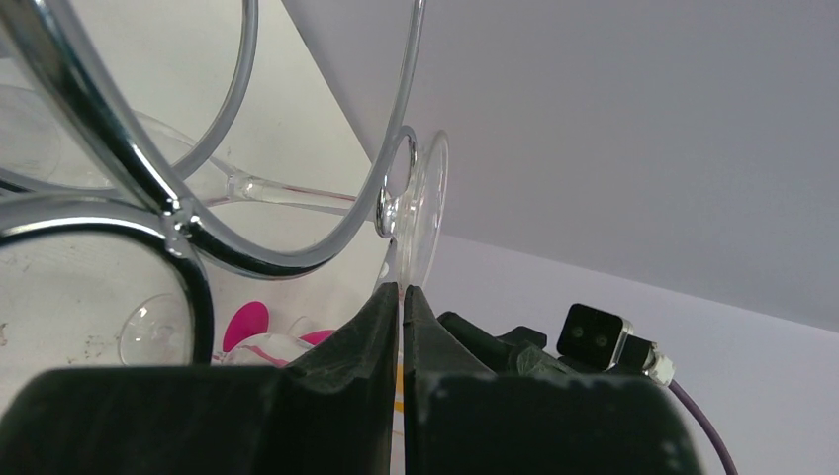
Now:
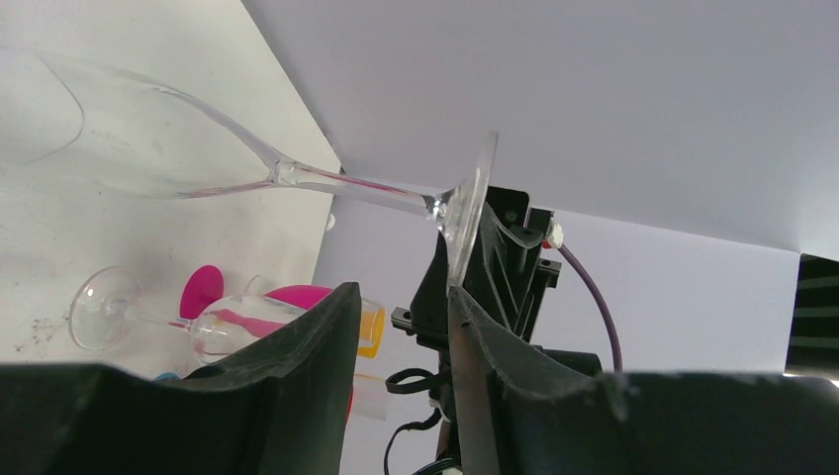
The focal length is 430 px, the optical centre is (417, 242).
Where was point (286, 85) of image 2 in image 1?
[351, 139]
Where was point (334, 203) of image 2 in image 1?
[388, 253]
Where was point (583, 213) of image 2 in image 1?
[648, 285]
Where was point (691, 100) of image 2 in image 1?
[768, 174]
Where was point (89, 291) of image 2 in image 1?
[141, 314]
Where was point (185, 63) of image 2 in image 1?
[257, 115]
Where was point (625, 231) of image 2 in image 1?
[696, 309]
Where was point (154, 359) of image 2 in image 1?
hidden
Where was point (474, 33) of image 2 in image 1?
[531, 97]
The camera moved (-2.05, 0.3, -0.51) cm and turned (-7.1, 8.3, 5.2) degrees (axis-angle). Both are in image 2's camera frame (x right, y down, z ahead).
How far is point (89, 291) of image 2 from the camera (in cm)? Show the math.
Match in image 1: (141, 314)
Lens distortion: small
Corrected for the turn = (141, 314) rotated by (7.1, -8.3, -5.2) degrees = (56, 295)
Shift in x = 56 - 89 = -33 px
Pixels from centre = 56 - 417 = -361 px
Depth = (focal length × move right - pixels from centre × move ahead) / shift = (430 × (-2.05) - (-361) × (-0.51)) / (-33) = (-881.5 - 184.11) / (-33) = -1065.61 / (-33) = 32.3 cm
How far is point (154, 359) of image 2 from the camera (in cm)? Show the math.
Match in image 1: hidden, so can't triangulate
Estimated depth ≈ 41.6 cm
